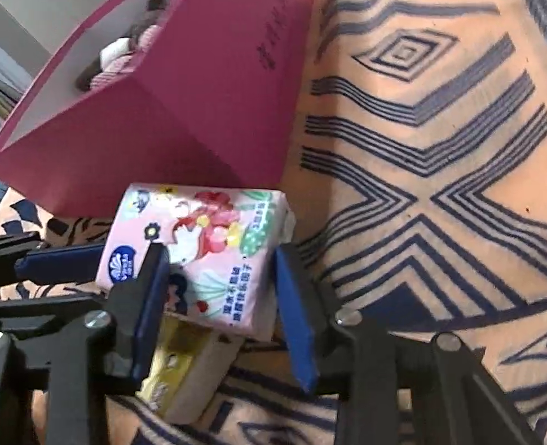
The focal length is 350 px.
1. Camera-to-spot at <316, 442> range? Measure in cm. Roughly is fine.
12 centimetres.
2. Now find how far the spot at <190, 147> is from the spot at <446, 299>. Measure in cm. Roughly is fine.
12 centimetres.
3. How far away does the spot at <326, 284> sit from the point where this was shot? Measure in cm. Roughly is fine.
10 centimetres.
